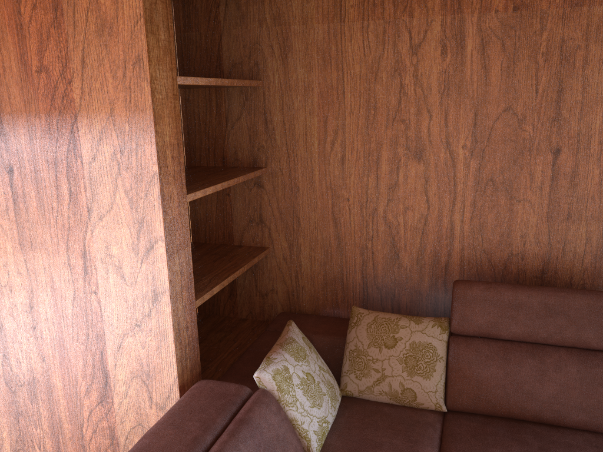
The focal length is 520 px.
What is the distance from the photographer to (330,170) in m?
2.28

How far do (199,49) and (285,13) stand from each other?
0.43m

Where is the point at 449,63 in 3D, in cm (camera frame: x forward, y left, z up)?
(203, -54, 64)

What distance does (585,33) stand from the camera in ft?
6.13

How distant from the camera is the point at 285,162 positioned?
2336mm

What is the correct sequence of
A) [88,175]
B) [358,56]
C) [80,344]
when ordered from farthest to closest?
1. [358,56]
2. [80,344]
3. [88,175]

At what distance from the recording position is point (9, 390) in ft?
6.59

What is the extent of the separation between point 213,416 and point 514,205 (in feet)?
4.55

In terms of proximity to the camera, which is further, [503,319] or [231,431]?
[503,319]

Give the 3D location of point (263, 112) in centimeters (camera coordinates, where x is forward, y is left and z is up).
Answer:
(231, 21, 52)

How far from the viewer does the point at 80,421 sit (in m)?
1.93

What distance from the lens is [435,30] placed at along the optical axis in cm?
202

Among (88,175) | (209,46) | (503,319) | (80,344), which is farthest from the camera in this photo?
(209,46)

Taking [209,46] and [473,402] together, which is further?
[209,46]

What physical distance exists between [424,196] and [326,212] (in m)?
0.44

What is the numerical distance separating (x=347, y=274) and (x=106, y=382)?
3.56ft

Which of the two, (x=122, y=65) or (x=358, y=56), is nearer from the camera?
(x=122, y=65)

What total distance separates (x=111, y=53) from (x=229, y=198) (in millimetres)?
1029

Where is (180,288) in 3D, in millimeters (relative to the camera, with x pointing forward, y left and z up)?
(1721, 427, -197)

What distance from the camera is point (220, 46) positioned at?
2.30 metres

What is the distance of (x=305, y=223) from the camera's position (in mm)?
2379

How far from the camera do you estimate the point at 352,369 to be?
80.7 inches

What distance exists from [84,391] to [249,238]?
0.97 meters
